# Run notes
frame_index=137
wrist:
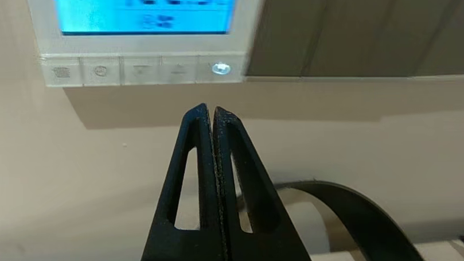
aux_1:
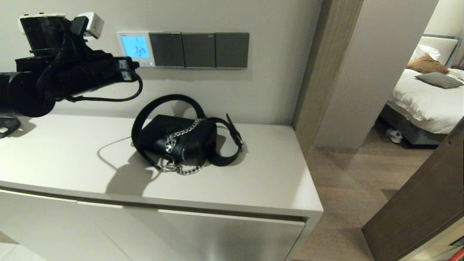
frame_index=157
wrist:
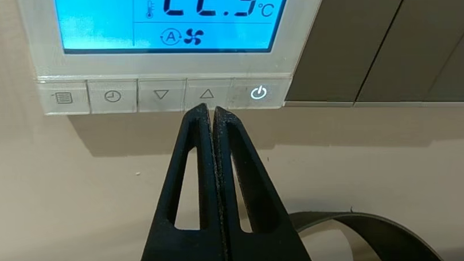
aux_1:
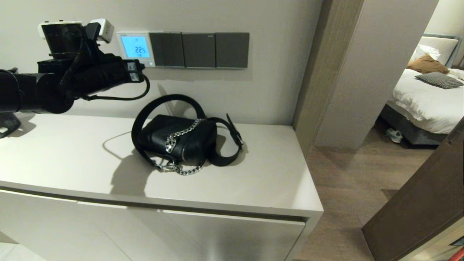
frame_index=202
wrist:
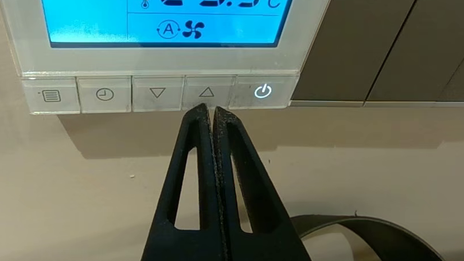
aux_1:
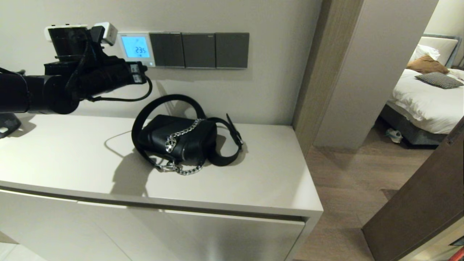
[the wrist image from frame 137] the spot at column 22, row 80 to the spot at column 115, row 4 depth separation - 3.0 centimeters
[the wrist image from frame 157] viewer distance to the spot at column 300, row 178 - 21.9 centimeters
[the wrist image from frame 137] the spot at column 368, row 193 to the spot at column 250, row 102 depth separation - 10.6 centimeters
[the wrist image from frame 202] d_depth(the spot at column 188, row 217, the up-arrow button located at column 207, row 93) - 8.7 centimeters
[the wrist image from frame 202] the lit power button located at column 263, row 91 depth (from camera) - 12.7 centimeters
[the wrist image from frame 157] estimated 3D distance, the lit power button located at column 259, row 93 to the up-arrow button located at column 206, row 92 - 1.9 centimeters
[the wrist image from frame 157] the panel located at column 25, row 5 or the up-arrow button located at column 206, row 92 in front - the panel
